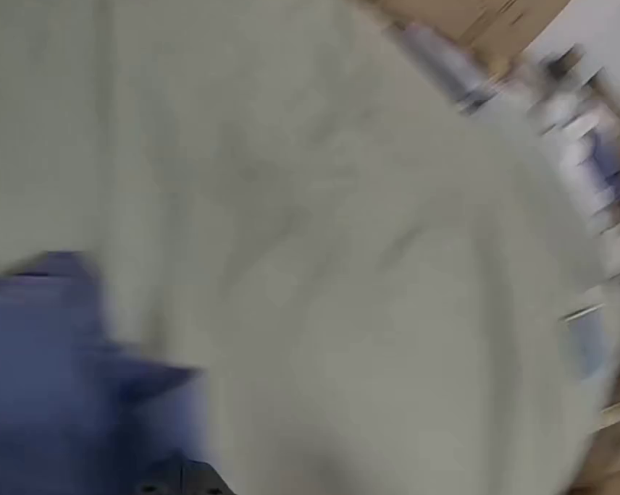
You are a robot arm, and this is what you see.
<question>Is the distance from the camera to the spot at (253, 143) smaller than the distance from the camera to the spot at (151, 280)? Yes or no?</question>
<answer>no</answer>
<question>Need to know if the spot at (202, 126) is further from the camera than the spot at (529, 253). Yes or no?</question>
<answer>no</answer>
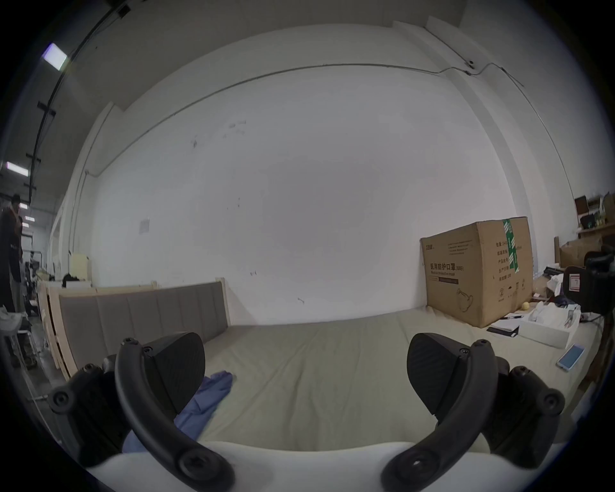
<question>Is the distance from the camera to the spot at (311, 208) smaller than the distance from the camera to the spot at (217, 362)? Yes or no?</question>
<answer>no</answer>
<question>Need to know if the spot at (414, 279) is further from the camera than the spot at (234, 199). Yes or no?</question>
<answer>no</answer>
